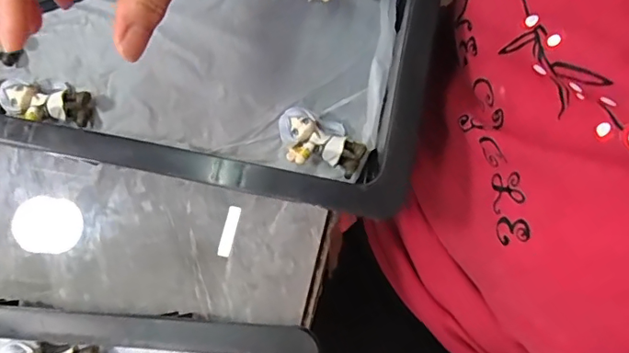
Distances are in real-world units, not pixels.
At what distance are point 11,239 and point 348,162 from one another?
0.26m

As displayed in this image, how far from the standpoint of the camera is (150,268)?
0.37 metres

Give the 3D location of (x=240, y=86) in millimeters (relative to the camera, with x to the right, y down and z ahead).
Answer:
(-54, -66, 377)

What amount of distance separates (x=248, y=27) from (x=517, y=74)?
20.0 cm

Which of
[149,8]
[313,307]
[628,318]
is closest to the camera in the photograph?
[628,318]

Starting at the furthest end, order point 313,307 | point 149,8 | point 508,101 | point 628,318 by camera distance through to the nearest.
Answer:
point 313,307, point 508,101, point 149,8, point 628,318

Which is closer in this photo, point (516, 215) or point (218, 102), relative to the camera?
point (516, 215)

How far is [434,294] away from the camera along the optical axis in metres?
0.42

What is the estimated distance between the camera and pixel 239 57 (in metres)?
0.38

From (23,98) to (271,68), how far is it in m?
0.18

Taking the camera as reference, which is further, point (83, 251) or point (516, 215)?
point (83, 251)

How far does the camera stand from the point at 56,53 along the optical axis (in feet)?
1.27

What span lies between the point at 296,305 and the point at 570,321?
0.18 meters

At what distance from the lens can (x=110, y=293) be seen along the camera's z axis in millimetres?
367

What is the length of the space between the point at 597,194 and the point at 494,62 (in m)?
0.10

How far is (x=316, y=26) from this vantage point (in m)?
0.38

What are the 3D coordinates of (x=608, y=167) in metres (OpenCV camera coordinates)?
(0.122, -0.004, 0.215)

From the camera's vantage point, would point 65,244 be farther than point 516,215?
Yes

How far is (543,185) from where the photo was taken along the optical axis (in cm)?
24.8

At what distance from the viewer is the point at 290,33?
1.245ft

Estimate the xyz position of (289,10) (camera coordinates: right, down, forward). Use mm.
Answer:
(-19, -123, 382)

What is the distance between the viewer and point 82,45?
38.9cm

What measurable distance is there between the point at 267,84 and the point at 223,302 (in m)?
0.16
